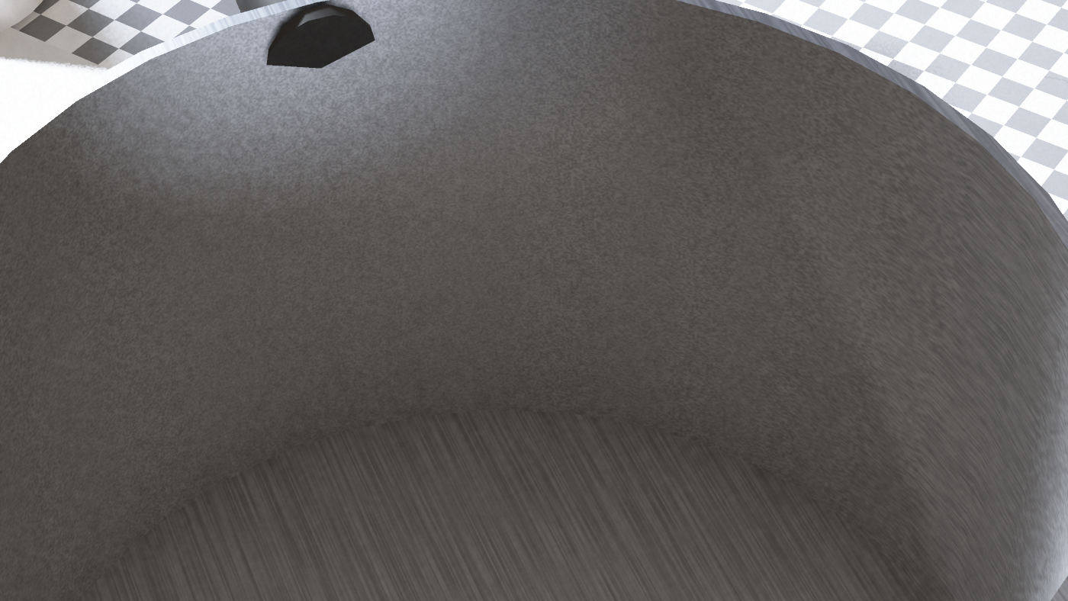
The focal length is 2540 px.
Quick one: depth of pixel x=919, y=181? Measure in cm. Round it. Write numbers in words. Forty-six centimetres.
What's the range from the camera to pixel x=30, y=462? Measure in cm. Round it. Write numbers in words. Forty-eight centimetres.
please estimate depth for pixel x=781, y=529
Measure in cm. Round it. Write numbers in words. Fifty-three centimetres.
Given 85 centimetres, is pixel x=392, y=257 nearer the camera than that? True or false? True.
Find the distance between pixel x=497, y=244 and the camera. Measure in cm. Round it. Write numbers in words. Fifty-two centimetres.
